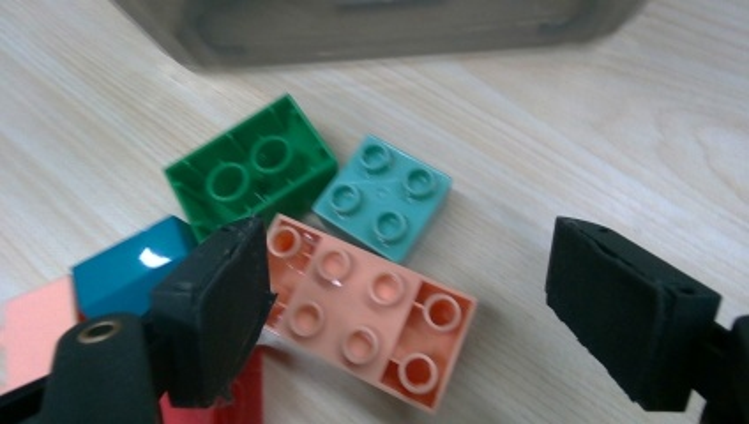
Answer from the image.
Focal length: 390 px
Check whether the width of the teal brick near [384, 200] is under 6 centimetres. yes
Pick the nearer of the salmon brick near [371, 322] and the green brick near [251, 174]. the salmon brick
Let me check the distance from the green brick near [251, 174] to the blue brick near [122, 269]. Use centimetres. 4.6 centimetres
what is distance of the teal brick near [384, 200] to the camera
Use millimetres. 117 millimetres
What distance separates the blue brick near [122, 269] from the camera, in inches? 4.1 inches
